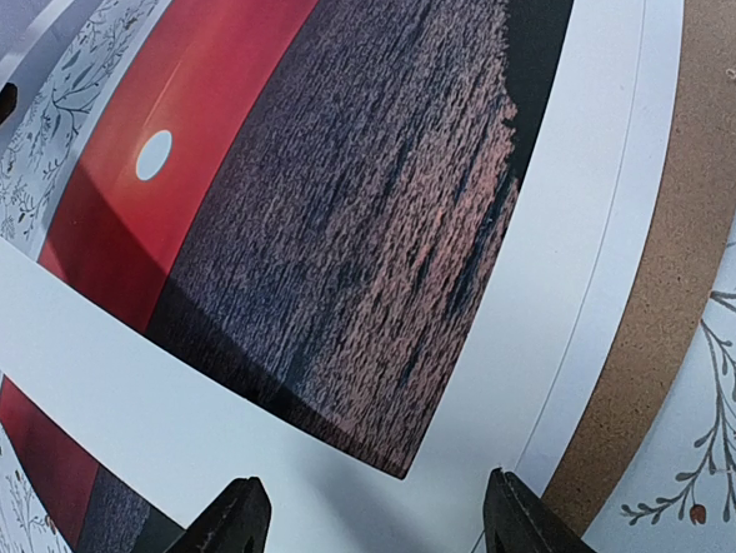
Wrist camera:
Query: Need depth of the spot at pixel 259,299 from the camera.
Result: 5 in, roughly.
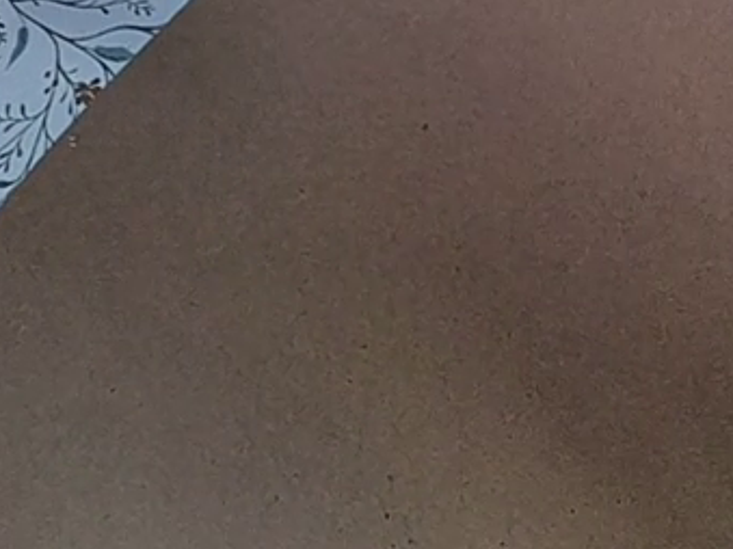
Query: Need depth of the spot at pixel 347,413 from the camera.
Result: 9 in, roughly.
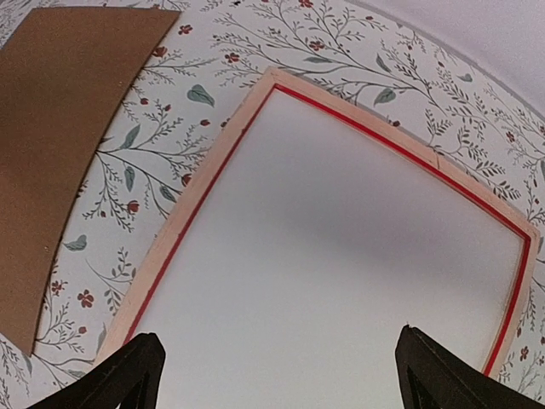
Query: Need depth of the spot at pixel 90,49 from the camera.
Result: 10 in, roughly.
